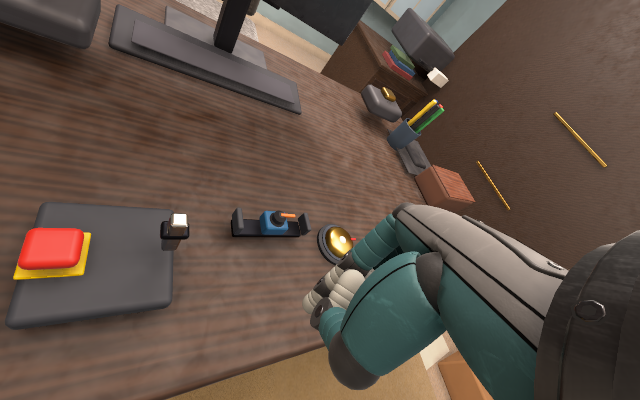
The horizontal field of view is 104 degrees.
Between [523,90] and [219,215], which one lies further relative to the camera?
[523,90]

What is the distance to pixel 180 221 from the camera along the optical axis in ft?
0.897

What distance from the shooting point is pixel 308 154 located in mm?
701

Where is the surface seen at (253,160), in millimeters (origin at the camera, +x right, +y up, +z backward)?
(-152, 90, -571)

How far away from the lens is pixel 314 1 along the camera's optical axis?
0.600m

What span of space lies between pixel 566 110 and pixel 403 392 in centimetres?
183.2

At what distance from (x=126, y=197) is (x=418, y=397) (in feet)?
5.571

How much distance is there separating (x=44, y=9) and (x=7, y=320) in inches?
16.22

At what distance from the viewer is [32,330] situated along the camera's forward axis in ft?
0.871

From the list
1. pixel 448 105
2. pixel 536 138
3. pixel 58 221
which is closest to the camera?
pixel 58 221

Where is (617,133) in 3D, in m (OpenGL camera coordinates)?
(1.524, 0.341, -1.277)

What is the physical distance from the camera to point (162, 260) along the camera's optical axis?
1.091 feet

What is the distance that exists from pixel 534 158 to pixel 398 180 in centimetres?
119.8

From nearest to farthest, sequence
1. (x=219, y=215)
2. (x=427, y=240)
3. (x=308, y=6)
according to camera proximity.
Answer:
1. (x=427, y=240)
2. (x=219, y=215)
3. (x=308, y=6)

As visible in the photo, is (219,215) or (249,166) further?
(249,166)

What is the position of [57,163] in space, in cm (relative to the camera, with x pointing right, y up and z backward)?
(-37.3, 5.2, -35.4)

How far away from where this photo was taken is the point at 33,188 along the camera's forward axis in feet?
1.067

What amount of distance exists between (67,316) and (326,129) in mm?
728

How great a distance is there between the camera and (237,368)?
35.2cm

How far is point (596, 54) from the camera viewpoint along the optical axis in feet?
4.474

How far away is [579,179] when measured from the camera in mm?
1370

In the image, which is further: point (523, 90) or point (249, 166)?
point (523, 90)

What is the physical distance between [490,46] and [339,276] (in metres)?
2.353
